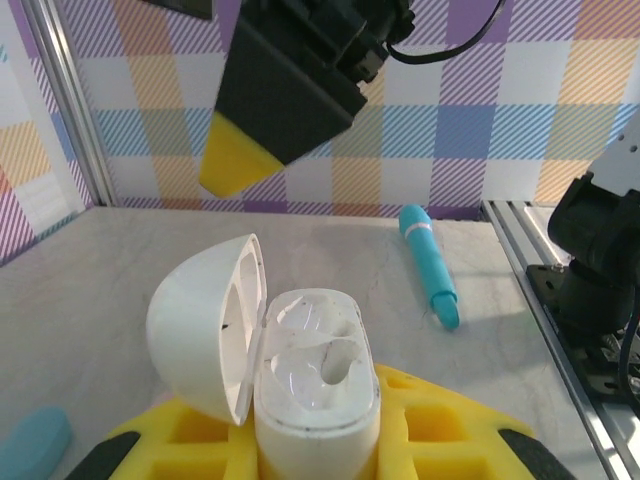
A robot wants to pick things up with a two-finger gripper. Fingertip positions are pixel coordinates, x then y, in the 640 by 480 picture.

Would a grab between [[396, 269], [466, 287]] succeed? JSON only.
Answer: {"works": true}

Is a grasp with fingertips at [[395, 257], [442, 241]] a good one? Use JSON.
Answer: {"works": true}

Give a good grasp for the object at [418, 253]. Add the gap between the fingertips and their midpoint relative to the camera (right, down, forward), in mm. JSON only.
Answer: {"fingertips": [[404, 284], [448, 258]], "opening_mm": 86, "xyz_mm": [142, 37, 494]}

